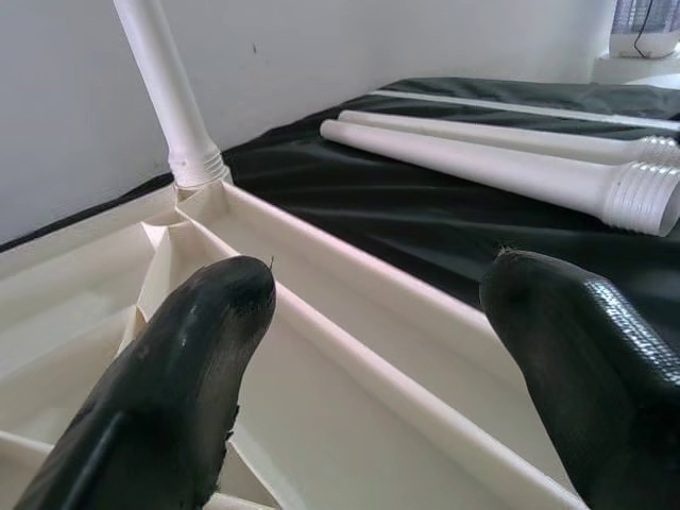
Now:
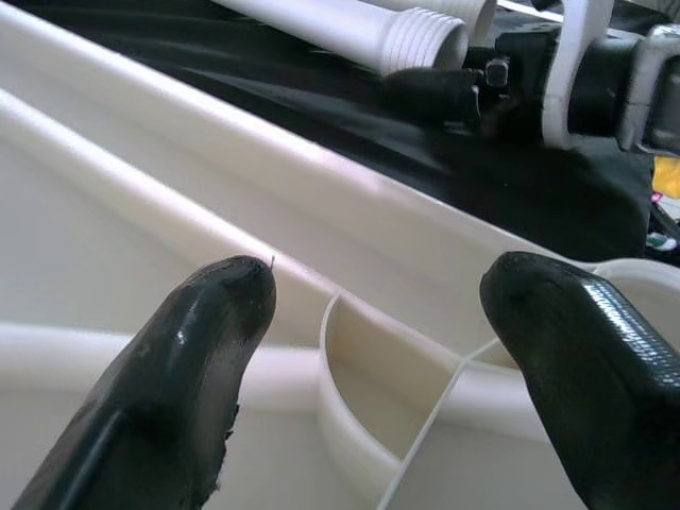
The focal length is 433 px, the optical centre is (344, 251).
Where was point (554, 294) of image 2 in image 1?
on the gripper
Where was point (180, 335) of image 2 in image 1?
on the gripper
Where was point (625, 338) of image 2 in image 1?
on the gripper
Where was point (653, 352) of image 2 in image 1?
on the gripper
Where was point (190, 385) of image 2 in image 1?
on the gripper
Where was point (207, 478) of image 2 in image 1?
on the gripper
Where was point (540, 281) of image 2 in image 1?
on the gripper
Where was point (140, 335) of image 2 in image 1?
on the gripper
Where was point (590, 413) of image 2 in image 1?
on the gripper
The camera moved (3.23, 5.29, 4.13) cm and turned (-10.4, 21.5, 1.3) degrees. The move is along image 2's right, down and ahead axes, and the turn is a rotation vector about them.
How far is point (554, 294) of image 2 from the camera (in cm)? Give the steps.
In image 1: it moves with the camera, so can't triangulate
Depth by eye ~ 7.5 cm
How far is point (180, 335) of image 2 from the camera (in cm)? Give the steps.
In image 1: it moves with the camera, so can't triangulate
Depth by eye ~ 6.5 cm
